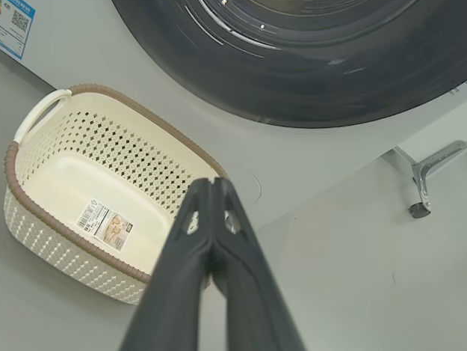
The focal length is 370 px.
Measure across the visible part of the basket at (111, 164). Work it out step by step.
Physical span: about 24.5 cm
Endpoints: (46, 260), (149, 111)
Apparent span = sqrt((149 - 46)^2 + (260 - 111)^2) = 181 px
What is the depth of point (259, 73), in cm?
46.4
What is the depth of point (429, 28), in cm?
38.1
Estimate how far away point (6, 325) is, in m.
0.423
